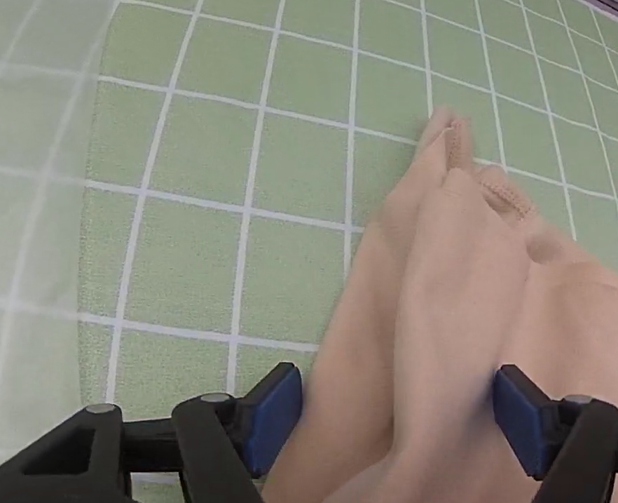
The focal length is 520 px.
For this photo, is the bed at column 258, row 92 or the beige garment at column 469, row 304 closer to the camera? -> beige garment
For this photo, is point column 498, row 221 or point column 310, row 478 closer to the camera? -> point column 310, row 478
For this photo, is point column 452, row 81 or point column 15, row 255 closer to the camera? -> point column 15, row 255
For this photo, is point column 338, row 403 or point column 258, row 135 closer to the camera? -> point column 338, row 403
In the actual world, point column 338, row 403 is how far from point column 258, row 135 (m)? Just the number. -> 0.105
